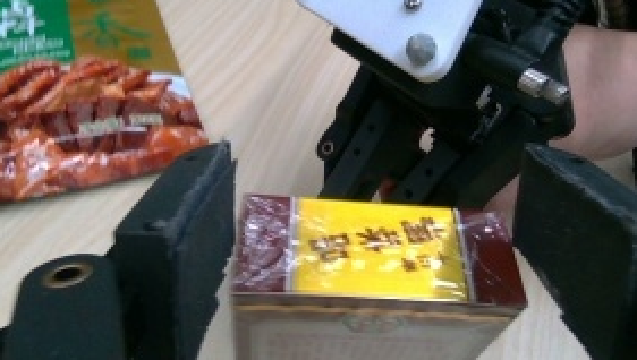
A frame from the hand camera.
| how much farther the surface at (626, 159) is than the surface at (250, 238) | 211 mm |
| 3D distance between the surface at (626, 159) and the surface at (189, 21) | 305 mm |
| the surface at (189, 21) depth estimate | 347 mm |
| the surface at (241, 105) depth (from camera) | 298 mm |
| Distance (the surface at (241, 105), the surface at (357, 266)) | 227 mm |
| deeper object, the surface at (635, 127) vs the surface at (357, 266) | the surface at (635, 127) |
